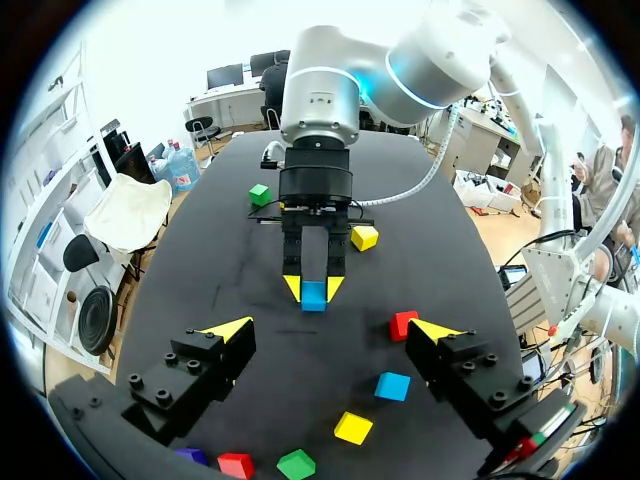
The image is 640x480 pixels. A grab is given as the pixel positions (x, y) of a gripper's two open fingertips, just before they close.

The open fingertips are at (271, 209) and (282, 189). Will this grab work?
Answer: No

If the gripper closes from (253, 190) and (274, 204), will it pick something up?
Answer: Yes

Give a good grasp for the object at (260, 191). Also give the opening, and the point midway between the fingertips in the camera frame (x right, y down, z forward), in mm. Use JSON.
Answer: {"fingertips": [[246, 202], [275, 194]], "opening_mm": 64, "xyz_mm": [-140, -95, 407]}

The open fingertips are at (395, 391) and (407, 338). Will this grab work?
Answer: No

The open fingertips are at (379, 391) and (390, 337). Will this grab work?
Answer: No

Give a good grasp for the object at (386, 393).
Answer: [[368, 382], [408, 391]]

